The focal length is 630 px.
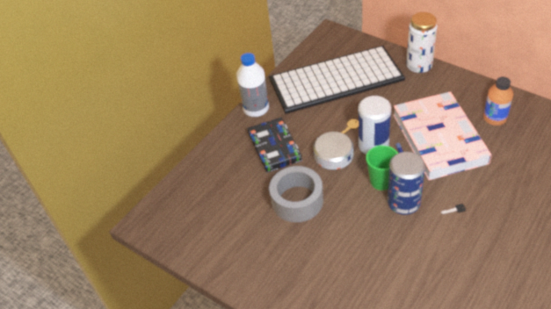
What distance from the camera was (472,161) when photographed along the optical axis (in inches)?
50.46

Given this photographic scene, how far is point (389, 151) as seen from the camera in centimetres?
126.1

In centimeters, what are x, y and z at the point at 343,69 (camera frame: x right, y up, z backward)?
(16.3, 20.5, -151.1)

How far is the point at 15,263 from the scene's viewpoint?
2.211 meters

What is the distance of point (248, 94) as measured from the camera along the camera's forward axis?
4.617 ft

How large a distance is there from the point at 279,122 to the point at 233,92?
1.513 ft

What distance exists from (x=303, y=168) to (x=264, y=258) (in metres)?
0.199

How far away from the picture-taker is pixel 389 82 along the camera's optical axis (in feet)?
4.852

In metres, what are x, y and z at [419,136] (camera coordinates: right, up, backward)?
(0.308, 0.039, -1.332)

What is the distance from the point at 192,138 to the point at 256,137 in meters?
0.417

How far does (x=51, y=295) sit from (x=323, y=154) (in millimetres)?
1241

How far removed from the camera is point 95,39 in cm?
132.8

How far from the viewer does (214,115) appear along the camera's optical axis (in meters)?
1.805

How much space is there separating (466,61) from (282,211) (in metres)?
0.835

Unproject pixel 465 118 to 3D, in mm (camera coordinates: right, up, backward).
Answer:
(414, 80, -1354)

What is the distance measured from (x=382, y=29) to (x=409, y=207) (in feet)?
2.691

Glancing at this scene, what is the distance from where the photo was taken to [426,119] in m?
1.362

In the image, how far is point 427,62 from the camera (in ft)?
4.845
